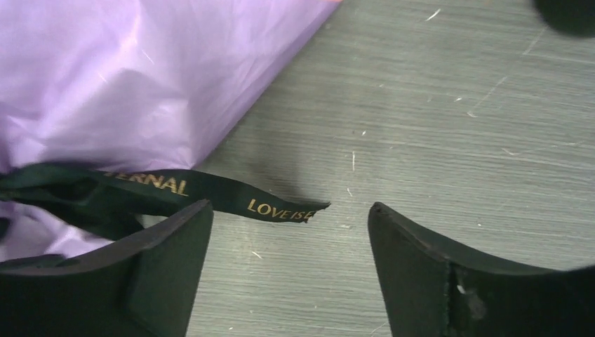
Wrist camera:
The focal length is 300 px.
[request] Estimate depth: the spot at (240, 154).
[reply] about 24.8cm
[request] How far from the camera would you say the spot at (569, 192) is?
[reply] about 27.1cm
[request] Say how far the spot at (321, 309) is from the spot at (284, 258).
[reply] about 5.8cm
